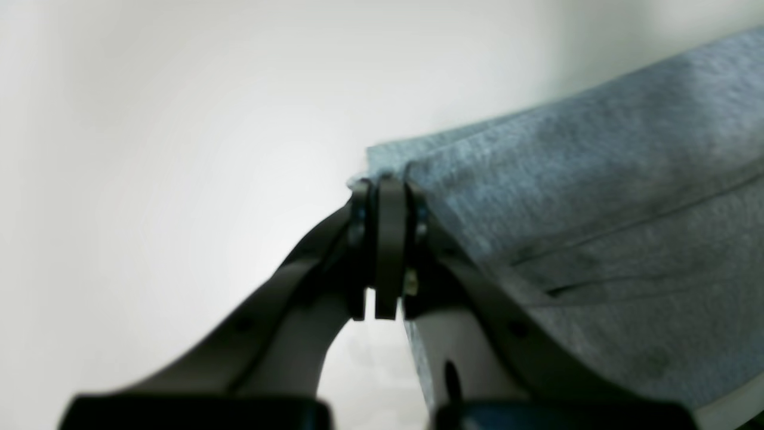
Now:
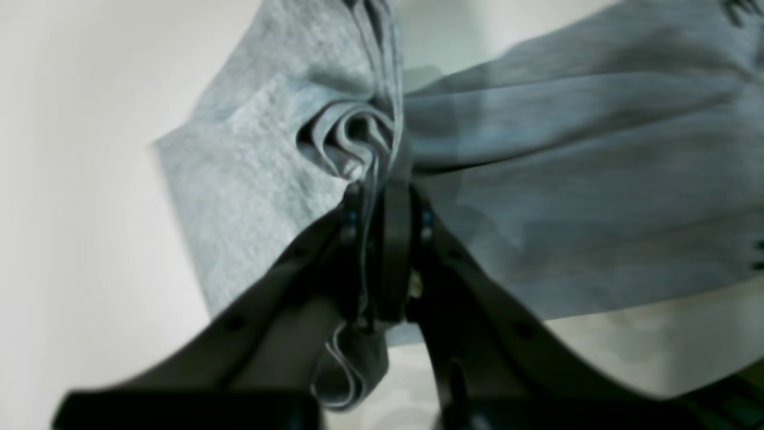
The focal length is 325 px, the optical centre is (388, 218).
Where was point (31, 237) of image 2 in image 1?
[149, 259]
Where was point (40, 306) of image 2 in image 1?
[152, 331]
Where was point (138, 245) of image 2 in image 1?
[264, 268]
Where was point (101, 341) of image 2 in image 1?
hidden
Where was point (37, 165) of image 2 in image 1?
[162, 186]
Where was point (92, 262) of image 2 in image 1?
[213, 286]
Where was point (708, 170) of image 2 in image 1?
out of view
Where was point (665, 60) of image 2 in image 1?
out of view
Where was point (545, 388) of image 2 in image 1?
on the gripper
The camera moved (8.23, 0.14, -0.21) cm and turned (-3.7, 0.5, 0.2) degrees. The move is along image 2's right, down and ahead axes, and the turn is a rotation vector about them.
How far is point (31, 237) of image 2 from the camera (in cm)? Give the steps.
Same point in image 1: (149, 259)
Lens distortion: too large to triangulate
Estimated depth ≈ 21.6 cm
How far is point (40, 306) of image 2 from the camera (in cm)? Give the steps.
Same point in image 1: (152, 331)
Lens distortion: too large to triangulate
Estimated depth ≈ 22.2 cm
